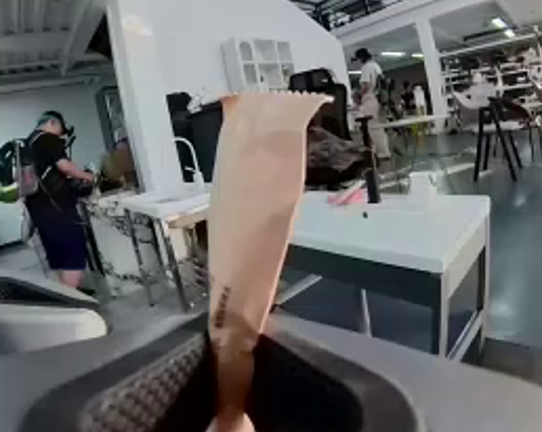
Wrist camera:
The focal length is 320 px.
The surface at (414, 288) sits 0.65 m from the camera.
Measured from the camera, the surface at (242, 378) is 0.10 m away.
Measured in 3D, the distance from the surface at (414, 288) to the surface at (242, 378) is 0.63 m.
Along the optical axis, the surface at (379, 24) is offset behind the surface at (192, 51) by 2.44 m.
Relative to the camera, the surface at (28, 7) sits at a depth of 2.32 m.
Of the surface at (175, 45) and the surface at (110, 105), the shallower in depth is the surface at (175, 45).
The surface at (175, 45) and the surface at (379, 24) are 4.60 m apart.
The vector from the surface at (28, 7) to the surface at (192, 51) has a length of 1.89 m.
